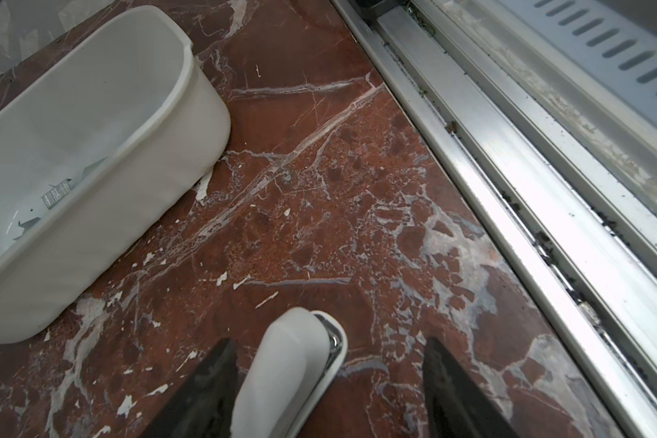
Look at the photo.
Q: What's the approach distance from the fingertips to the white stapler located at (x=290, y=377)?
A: 1.5 cm
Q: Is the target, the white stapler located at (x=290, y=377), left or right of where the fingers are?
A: left
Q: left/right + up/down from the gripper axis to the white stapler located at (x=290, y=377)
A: left by 1.4 cm; down by 3.2 cm
